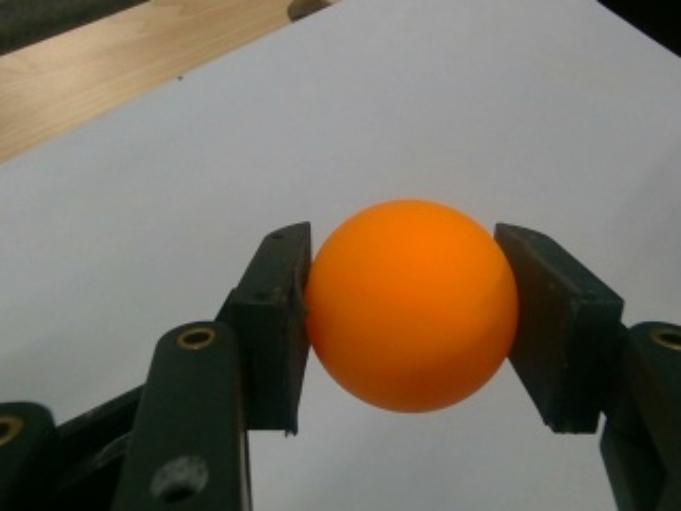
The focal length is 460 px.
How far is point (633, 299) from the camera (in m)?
0.30
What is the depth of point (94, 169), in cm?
27.6
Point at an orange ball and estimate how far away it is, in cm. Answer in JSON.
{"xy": [409, 290], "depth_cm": 8.0}
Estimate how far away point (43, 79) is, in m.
0.32
